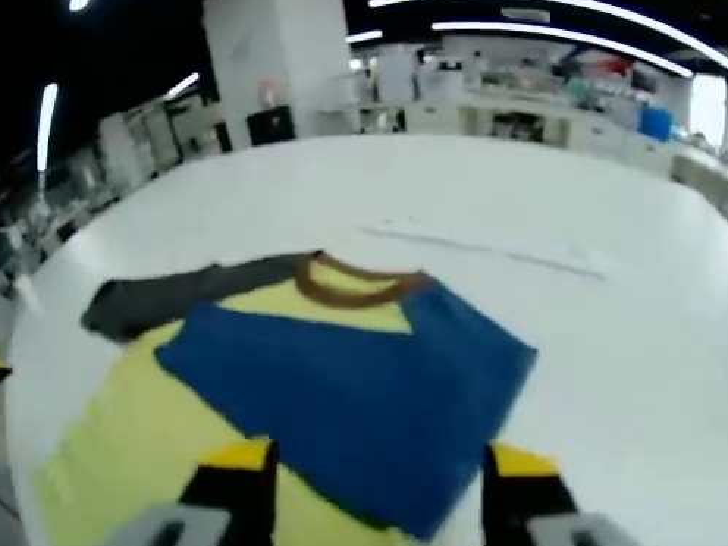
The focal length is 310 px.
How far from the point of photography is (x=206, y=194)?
2.400ft

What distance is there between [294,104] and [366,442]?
282.0cm

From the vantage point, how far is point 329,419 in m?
0.178

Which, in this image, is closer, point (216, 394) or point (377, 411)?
point (377, 411)

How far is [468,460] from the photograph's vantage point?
0.137 m

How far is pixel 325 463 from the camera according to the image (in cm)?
15.3

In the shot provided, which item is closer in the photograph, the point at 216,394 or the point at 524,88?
the point at 216,394

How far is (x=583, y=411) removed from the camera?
0.150m

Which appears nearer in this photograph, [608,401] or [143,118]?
[608,401]

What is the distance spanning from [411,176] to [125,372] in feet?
1.756

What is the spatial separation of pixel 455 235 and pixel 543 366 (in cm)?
19.6

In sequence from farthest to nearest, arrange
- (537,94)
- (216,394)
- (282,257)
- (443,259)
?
(537,94) > (282,257) > (443,259) > (216,394)

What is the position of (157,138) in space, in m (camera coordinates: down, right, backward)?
(-2.735, -4.008, -4.624)

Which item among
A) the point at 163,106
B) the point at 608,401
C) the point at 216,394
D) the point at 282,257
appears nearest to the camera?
the point at 608,401

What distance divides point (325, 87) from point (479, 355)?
3.091 metres

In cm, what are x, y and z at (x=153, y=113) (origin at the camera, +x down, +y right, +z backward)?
(-322.5, -408.1, -437.8)

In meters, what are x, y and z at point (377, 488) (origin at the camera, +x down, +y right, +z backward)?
(0.113, 0.007, -0.134)

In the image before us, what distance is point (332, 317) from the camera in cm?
25.8

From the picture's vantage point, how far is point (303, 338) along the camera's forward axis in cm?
24.2

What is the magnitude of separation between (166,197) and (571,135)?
2.287 meters

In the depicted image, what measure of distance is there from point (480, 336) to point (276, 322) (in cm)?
17.2

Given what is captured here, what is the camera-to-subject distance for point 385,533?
0.380ft

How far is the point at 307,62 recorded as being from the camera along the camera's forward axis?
7.716 ft
